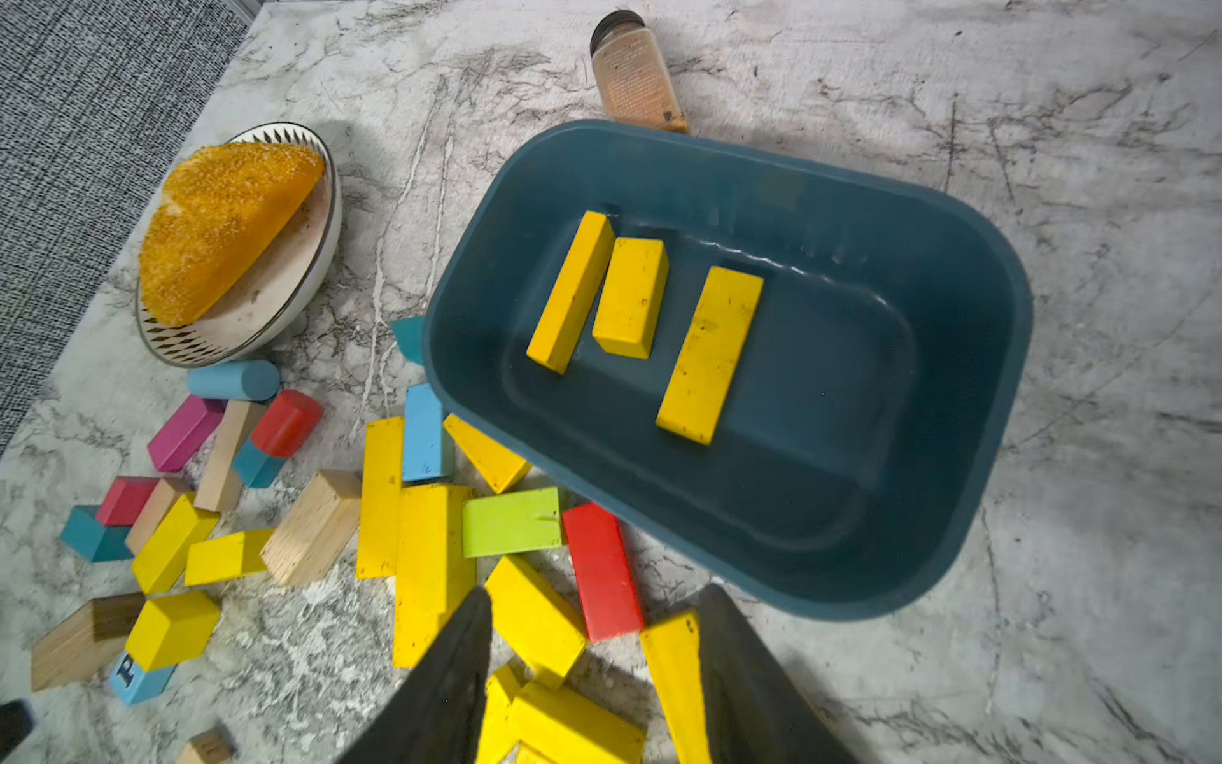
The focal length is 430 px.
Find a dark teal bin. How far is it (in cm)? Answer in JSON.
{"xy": [991, 318], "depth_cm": 16.1}
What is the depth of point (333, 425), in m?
0.32
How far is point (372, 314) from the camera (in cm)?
33.4
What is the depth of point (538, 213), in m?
0.27
